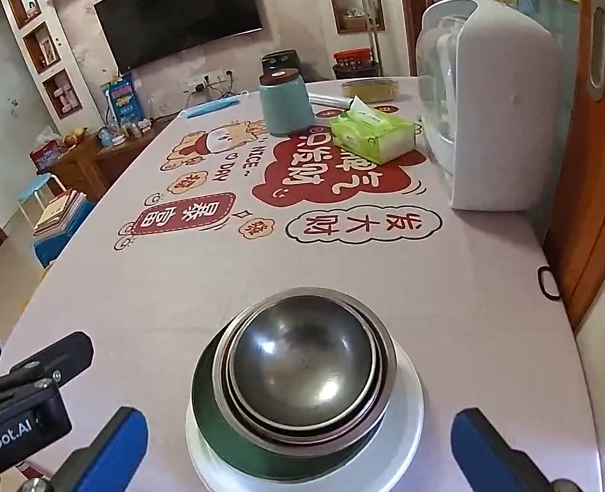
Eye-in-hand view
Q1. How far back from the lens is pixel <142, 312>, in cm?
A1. 46.6

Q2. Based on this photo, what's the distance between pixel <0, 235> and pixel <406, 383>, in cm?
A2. 387.0

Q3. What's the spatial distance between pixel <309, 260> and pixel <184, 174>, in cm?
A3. 42.9

